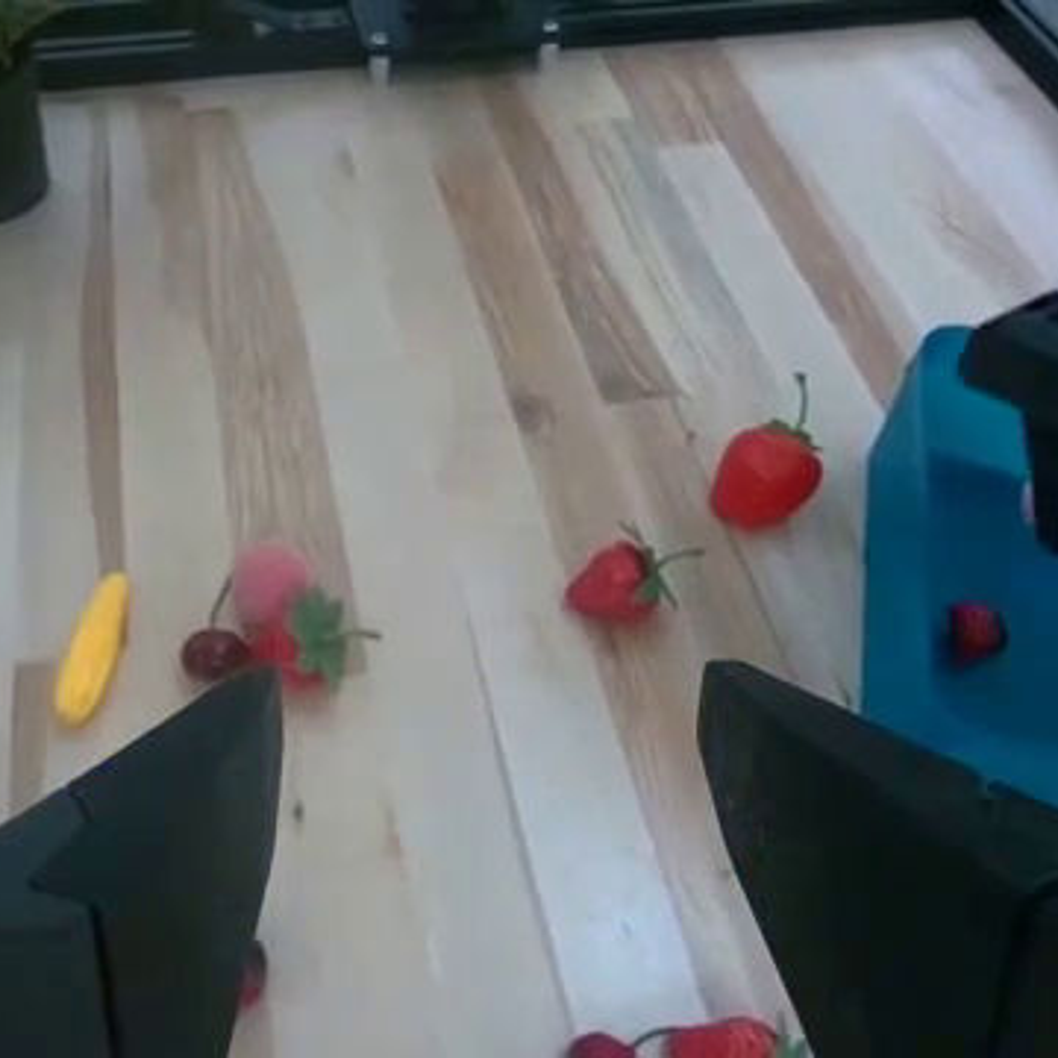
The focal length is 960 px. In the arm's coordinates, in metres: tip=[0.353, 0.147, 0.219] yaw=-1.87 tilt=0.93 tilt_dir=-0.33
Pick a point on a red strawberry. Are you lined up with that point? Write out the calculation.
Red strawberry: pixel (977, 630)
Spot straight below the gripper: (404, 984)
Error right in the image ≈ 0.221 m
Error up in the image ≈ 0.122 m
Image right, in the arm's axes = (cos(yaw), sin(yaw)) = (cos(-1.87), sin(-1.87)) = (-0.295, -0.956)
Image up, in the arm's axes = (-sin(yaw), cos(yaw)) = (0.956, -0.295)
Move = error right × image right + error up × image up = 0.221 × (-0.295, -0.956) + 0.122 × (0.956, -0.295) = (0.051, -0.247) m
Goal = tip + move = (0.353, 0.147) + (0.051, -0.247) = (0.404, -0.100) m
Distance to move = √(0.051² + (-0.247)²) = 0.252 m
Lined up (within 0.02 m)? 0.252 ≥ 0.02, so no
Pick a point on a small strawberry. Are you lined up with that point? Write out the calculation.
Small strawberry: pixel (298, 645)
Spot straight below the gripper: (404, 984)
Error right in the image ≈ -0.039 m
Error up in the image ≈ 0.107 m
Image right, in the arm's axes = (cos(yaw), sin(yaw)) = (cos(-1.87), sin(-1.87)) = (-0.295, -0.956)
Image up, in the arm's axes = (-sin(yaw), cos(yaw)) = (0.956, -0.295)
Move = error right × image right + error up × image up = -0.039 × (-0.295, -0.956) + 0.107 × (0.956, -0.295) = (0.114, 0.006) m
Goal = tip + move = (0.353, 0.147) + (0.114, 0.006) = (0.467, 0.153) m
Distance to move = √(0.114² + 0.006²) = 0.114 m
Lined up (within 0.02 m)? 0.114 ≥ 0.02, so no
